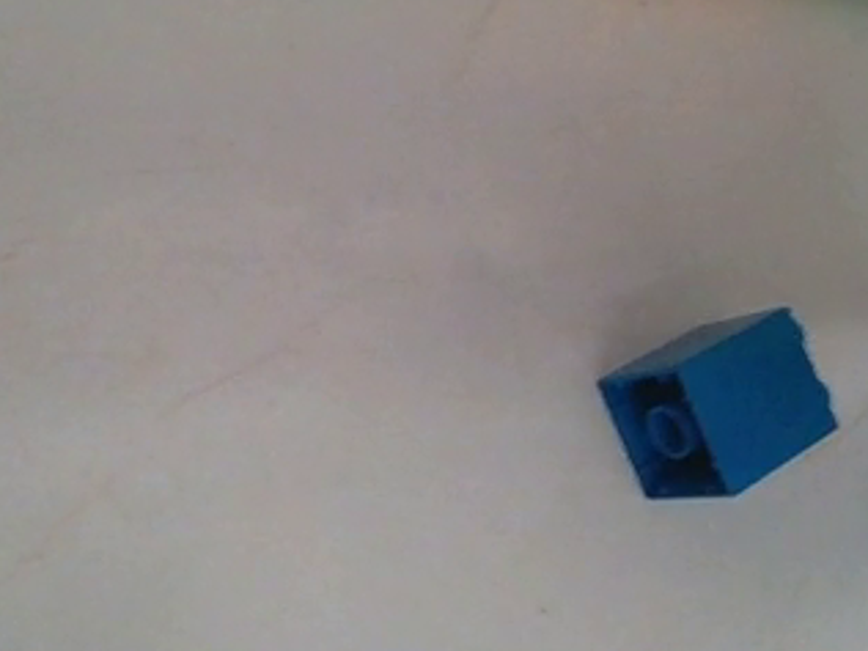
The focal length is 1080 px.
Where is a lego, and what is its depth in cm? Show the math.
Position in the image: (723, 405)
Edge pixels: (628, 449), (812, 369)
Span in the image = √((812 − 628)² + (449 − 369)²) = 201 px
Actual span ≈ 4.7 cm
Depth = focal length × actual span / span in the image = 1080 × 4.7 / 201 = 25.3 cm
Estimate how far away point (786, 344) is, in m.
0.25
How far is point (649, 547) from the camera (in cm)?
26.1
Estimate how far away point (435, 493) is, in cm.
24.0
